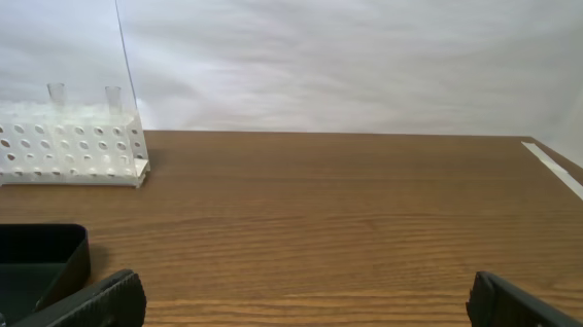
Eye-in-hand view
| fingertip plane to the rack at x=66, y=149 | 0.311 metres. |
| the rack at x=66, y=149 lateral side | Left. |
